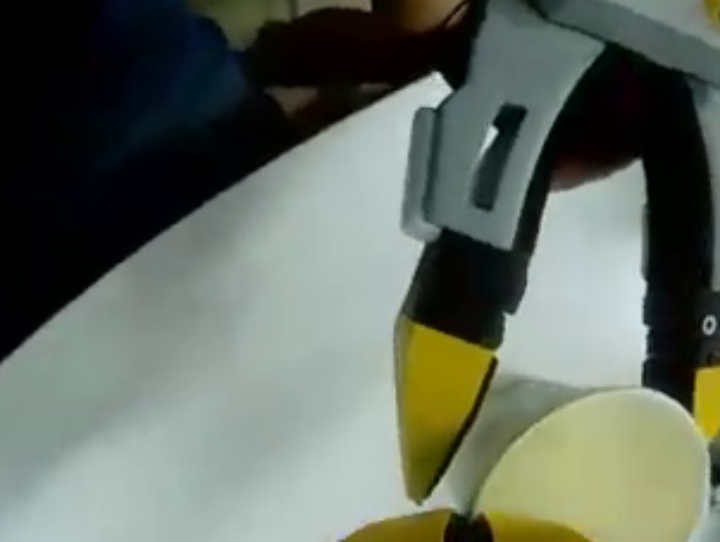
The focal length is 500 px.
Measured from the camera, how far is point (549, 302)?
0.400 metres

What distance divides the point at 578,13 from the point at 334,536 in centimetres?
24.0

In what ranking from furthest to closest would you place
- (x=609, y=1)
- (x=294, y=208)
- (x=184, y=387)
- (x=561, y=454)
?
(x=294, y=208)
(x=184, y=387)
(x=561, y=454)
(x=609, y=1)

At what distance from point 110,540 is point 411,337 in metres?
0.146

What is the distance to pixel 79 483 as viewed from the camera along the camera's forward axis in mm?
154

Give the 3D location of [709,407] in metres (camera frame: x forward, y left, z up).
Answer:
(0.125, -0.106, -0.043)

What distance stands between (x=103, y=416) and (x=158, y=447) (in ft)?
0.083

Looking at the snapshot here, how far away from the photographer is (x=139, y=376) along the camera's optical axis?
0.583 feet

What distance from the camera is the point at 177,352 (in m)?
0.190

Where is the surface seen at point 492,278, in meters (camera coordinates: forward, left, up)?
(0.115, -0.031, -0.002)

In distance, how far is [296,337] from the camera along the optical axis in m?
0.230

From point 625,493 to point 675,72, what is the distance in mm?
119

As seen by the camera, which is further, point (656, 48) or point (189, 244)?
point (189, 244)

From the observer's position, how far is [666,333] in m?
0.134

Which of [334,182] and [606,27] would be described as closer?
[606,27]

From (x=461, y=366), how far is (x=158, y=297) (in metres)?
0.124

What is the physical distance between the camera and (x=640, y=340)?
571 mm

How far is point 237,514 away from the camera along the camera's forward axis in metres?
0.196

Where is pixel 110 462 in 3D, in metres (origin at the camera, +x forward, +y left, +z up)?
(0.164, 0.097, -0.069)

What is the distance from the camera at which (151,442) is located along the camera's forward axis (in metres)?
0.176

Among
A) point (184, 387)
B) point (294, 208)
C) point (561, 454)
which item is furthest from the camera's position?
point (294, 208)

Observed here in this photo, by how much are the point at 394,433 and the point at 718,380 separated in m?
0.176

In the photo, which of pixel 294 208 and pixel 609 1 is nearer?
pixel 609 1
